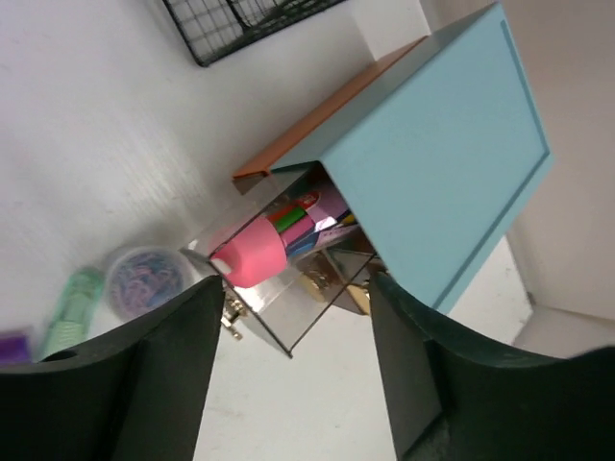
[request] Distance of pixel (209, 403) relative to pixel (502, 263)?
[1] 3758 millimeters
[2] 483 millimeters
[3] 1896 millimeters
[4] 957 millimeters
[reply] 2
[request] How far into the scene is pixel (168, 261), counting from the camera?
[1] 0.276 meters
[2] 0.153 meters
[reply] 1
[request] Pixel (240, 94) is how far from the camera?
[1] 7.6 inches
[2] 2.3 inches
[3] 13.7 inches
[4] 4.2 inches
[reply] 3
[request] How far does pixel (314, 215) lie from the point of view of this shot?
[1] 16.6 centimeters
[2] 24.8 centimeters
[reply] 2
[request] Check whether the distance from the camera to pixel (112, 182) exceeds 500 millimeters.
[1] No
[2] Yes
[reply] 1
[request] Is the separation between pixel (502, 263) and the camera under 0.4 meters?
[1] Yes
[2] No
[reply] 2
